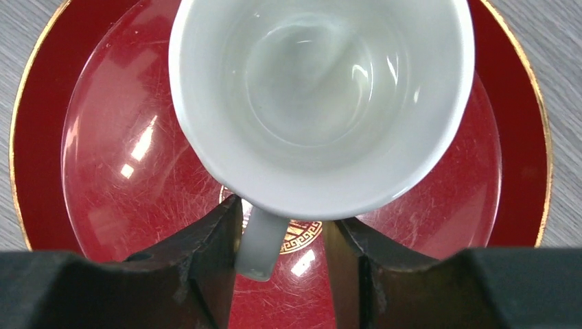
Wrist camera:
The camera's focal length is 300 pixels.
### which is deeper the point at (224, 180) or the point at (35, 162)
the point at (35, 162)

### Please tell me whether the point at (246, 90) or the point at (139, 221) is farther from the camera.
the point at (139, 221)

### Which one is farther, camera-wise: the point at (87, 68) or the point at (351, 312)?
the point at (87, 68)

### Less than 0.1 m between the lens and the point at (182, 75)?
yes

